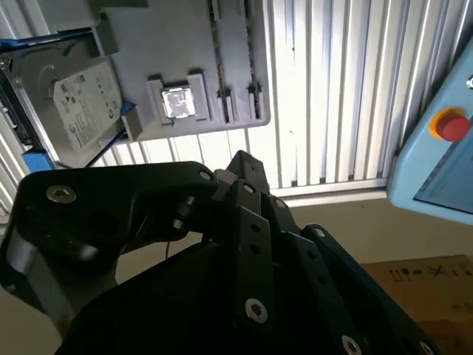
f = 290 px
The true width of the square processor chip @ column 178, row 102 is 3 cm.
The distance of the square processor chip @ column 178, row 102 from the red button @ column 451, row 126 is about 30 cm.
